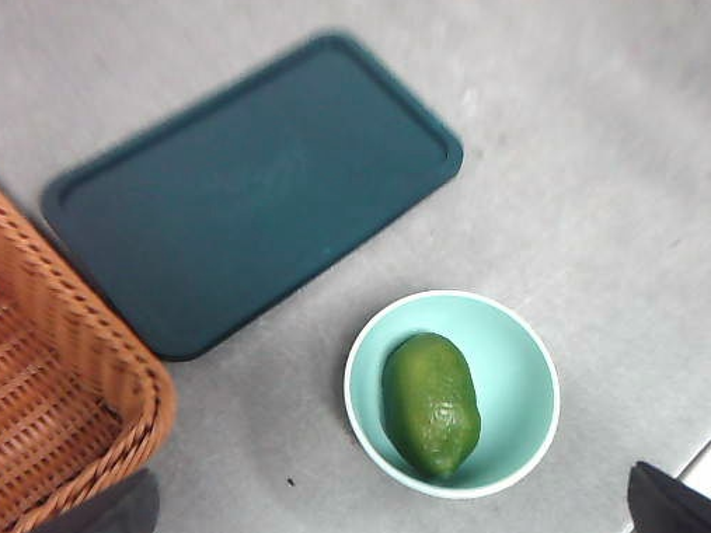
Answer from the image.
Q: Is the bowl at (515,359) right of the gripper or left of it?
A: right
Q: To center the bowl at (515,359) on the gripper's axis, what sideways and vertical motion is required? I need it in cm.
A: right by 7.0 centimetres, then down by 7.9 centimetres
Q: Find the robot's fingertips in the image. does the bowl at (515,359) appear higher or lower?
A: higher
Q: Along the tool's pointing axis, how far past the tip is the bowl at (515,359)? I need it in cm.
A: 24.6 centimetres
